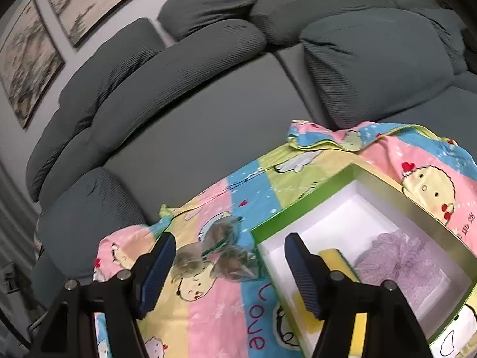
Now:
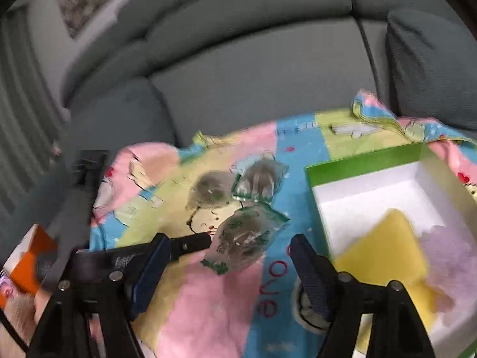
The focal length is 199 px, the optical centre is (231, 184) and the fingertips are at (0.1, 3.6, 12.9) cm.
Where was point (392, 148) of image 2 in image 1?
[328, 179]
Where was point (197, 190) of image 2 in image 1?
[176, 267]
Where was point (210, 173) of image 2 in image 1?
[182, 249]
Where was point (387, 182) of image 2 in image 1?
[332, 208]
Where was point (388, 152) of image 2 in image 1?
[326, 183]
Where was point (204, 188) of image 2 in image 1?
[181, 263]
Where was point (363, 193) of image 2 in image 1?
[313, 225]
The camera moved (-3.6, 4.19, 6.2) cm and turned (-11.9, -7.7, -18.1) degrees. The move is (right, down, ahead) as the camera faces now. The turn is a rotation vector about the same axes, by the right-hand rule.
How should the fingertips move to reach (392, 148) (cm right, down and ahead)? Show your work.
Same point in image 1: (328, 179)
Lens distortion: too large to triangulate
Depth by eye: about 19.8 cm
Right of the camera: about 21.7 cm
Down from the camera: about -4.8 cm
From the fingertips = (right, down, depth) - fingertips = (21.7, -4.8, 19.8) - (0.1, 3.6, 12.9) = (21.6, -8.4, 6.9) cm
Between the fingers? no
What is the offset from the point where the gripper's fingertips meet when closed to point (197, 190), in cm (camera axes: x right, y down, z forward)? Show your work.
Same point in image 1: (176, 267)
Lens distortion: too large to triangulate
Depth by eye: about 35.0 cm
Right of the camera = (x - centre x) * depth / focal length = (197 - 231) * 35.0 / 199 = -6.0 cm
Down from the camera = (y - centre y) * depth / focal length = (190 - 184) * 35.0 / 199 = 1.1 cm
From the fingertips = (right, down, depth) - fingertips = (-6.0, 1.1, 35.0) - (0.1, 3.6, 12.9) = (-6.1, -2.5, 22.1) cm
Between the fingers? no
